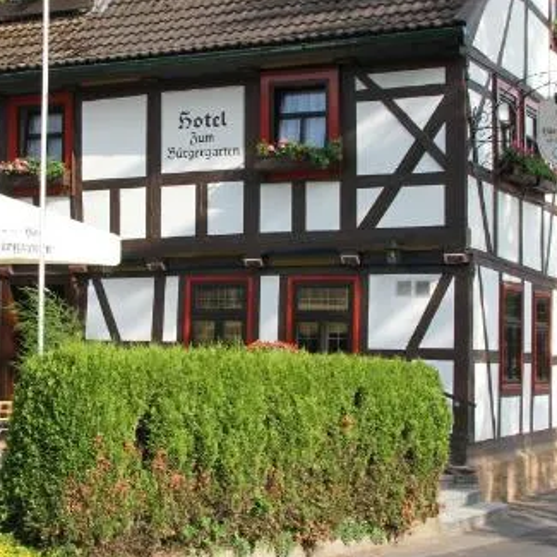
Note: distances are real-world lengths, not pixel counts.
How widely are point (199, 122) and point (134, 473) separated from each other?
9.38 m

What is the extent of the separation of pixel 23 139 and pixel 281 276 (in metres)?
4.48

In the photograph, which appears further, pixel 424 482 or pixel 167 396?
pixel 424 482

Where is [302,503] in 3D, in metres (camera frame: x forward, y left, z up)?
(12.54, -0.20, -1.92)

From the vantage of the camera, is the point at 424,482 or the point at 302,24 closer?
the point at 424,482

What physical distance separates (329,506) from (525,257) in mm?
8286

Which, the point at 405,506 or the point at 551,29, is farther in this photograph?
the point at 551,29

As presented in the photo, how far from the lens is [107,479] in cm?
1020

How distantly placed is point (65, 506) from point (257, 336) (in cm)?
892

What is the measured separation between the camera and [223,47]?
18537 mm

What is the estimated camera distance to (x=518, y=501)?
19213mm

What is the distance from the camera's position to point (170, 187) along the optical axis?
1933 centimetres

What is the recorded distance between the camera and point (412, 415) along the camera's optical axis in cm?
1421

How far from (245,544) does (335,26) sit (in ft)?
27.2

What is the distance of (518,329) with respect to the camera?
20.0 metres

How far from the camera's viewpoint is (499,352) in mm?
19033

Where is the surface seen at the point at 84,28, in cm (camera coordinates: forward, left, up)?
(2012, 270, 349)

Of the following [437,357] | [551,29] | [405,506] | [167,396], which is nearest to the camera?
[167,396]

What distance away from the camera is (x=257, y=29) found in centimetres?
1862

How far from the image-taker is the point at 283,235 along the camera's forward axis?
18633 mm

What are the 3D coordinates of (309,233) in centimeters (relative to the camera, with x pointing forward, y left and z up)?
(1849, -39, 57)

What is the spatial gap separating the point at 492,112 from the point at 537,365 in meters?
4.01

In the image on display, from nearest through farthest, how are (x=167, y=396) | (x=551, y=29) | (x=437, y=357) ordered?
1. (x=167, y=396)
2. (x=437, y=357)
3. (x=551, y=29)
